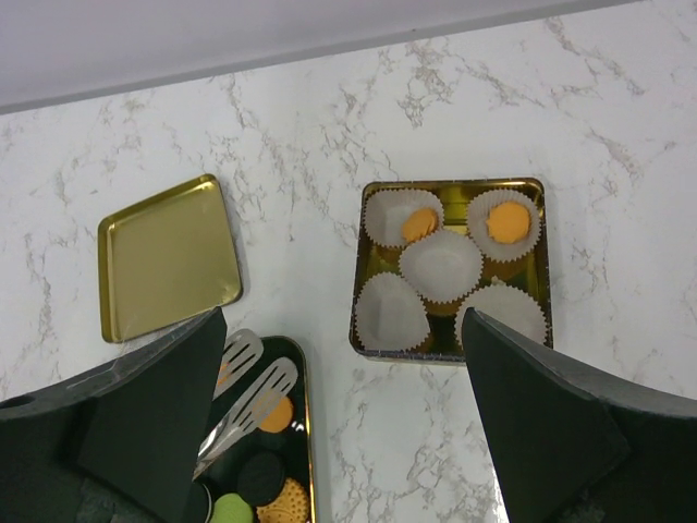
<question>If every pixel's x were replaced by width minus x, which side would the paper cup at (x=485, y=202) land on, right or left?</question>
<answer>left</answer>
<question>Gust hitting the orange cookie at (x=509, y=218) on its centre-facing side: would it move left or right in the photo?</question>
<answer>right</answer>
